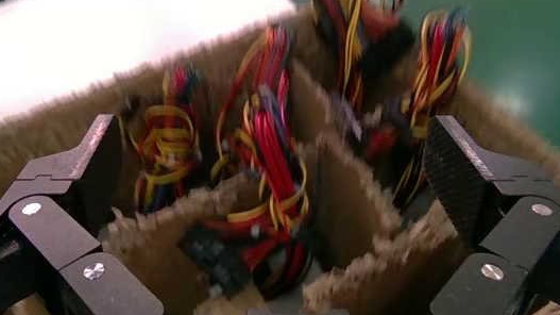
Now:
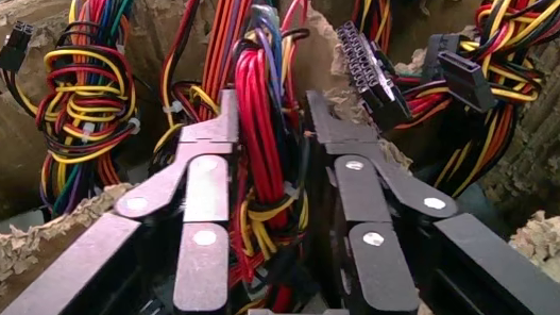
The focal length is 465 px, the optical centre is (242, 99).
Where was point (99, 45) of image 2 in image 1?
[180, 105]
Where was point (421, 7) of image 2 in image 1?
[380, 80]
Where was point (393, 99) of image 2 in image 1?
[360, 136]
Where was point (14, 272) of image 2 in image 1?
[136, 243]
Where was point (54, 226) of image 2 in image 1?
[163, 215]
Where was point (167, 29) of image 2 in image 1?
[216, 92]
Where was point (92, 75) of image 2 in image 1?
[175, 124]
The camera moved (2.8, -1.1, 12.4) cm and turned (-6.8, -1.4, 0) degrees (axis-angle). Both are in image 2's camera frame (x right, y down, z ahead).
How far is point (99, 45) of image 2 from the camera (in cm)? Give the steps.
Same point in image 1: (180, 105)
Lens distortion: small
Without the rotation = (180, 105) rotated by (6.8, 1.4, 0) degrees = (191, 50)
Shift in x = 191 − 99 = 92 px
Pixels from centre = 191 − 242 = -51 px
Depth = (focal length × move right − pixels from centre × move ahead) / shift = (465 × 2.8 − (-51) × 12.4) / 92 = (1302 − (-632.4)) / 92 = 1934.4 / 92 = 21.0 cm
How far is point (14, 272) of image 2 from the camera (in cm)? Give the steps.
Same point in image 1: (136, 243)
Lens distortion: small
Without the rotation = (136, 243) rotated by (6.8, 1.4, 0) degrees = (151, 184)
Shift in x = 151 − 14 = 137 px
Pixels from centre = 151 − 242 = -91 px
Depth = (focal length × move right − pixels from centre × move ahead) / shift = (465 × 2.8 − (-91) × 12.4) / 137 = (1302 − (-1128.4)) / 137 = 2430.4 / 137 = 17.7 cm
